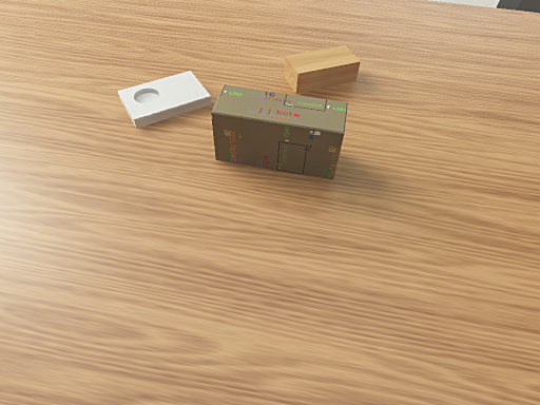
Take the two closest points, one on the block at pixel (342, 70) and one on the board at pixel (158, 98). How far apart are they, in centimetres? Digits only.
6.9
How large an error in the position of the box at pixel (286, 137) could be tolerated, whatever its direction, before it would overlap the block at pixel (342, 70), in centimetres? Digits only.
6.0
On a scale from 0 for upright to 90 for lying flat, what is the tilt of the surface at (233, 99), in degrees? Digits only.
90
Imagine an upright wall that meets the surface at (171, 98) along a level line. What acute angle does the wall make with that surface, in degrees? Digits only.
90
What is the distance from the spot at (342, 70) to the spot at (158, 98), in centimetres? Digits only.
14.9
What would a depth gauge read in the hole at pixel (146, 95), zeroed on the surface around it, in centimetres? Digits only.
0.4
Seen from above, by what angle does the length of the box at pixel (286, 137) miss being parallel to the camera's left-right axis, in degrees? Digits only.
11
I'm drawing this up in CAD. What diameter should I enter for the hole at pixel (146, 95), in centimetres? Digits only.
2.0
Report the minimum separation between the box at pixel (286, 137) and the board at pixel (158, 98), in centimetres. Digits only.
3.5
